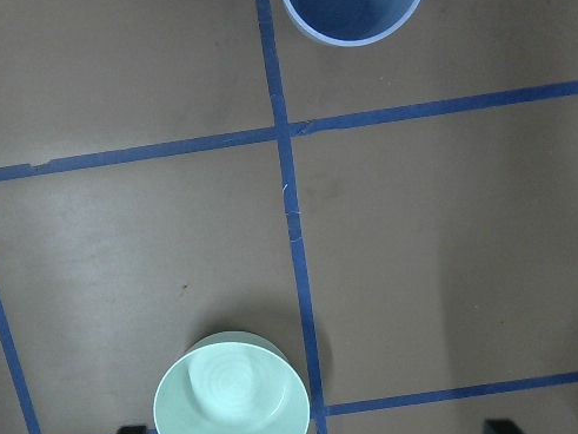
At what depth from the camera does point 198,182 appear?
413mm

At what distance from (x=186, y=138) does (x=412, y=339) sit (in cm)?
24.2

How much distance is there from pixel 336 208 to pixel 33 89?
0.239 m

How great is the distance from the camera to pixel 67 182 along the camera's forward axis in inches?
16.13

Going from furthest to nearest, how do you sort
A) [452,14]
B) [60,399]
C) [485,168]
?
[60,399]
[485,168]
[452,14]

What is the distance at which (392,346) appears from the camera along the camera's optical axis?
451 millimetres

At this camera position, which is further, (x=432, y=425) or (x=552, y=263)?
(x=432, y=425)

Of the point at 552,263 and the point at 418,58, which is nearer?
the point at 418,58

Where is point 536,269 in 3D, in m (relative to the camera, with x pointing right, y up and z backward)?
(0.196, -0.042, -0.440)

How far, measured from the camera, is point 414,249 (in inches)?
17.02

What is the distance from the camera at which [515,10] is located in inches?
15.51

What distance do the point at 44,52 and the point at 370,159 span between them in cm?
24.8

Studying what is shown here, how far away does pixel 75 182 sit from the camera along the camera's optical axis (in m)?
0.410

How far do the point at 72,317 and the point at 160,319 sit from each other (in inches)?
2.81

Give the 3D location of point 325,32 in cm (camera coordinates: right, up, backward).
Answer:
(2.5, 12.9, -38.9)

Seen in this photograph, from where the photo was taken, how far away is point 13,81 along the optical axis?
0.392 m

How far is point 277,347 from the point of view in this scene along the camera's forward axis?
43.3 cm

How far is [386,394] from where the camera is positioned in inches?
18.15

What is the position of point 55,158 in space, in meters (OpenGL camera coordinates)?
(-0.174, 0.044, -0.406)

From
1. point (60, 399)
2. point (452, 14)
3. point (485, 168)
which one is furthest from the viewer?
point (60, 399)

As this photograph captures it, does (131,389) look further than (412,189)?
Yes

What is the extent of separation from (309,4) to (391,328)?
25.6 centimetres
